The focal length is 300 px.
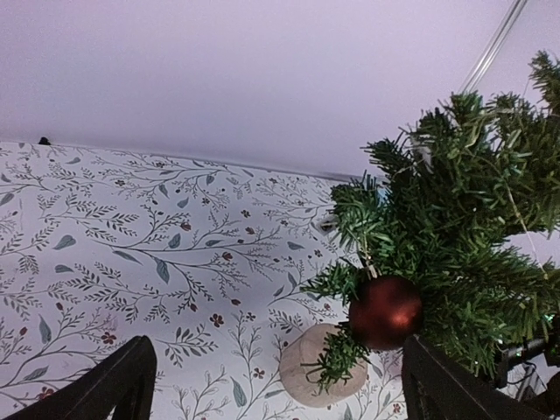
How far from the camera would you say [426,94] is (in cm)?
72.8

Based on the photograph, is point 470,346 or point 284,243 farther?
point 284,243

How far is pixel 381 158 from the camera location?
0.792ft

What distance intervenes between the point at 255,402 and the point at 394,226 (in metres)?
0.233

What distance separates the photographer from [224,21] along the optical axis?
1.359 ft

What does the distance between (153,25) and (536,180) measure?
492 mm

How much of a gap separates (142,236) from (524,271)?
0.409 meters

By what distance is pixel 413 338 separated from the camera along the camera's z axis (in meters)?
0.087

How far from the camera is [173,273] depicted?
1.147ft

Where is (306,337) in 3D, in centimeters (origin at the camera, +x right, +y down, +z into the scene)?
(3.2, 14.5, 30.7)

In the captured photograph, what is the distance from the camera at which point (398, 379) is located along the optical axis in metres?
0.367

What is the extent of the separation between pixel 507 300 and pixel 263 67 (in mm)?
512

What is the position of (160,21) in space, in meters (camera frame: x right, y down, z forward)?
(-0.178, -0.282, 0.372)

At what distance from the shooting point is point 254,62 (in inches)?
19.33

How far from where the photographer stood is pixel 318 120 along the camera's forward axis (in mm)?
649

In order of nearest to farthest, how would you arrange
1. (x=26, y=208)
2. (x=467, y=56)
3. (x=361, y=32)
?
(x=26, y=208)
(x=361, y=32)
(x=467, y=56)

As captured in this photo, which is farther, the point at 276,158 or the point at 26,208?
the point at 276,158
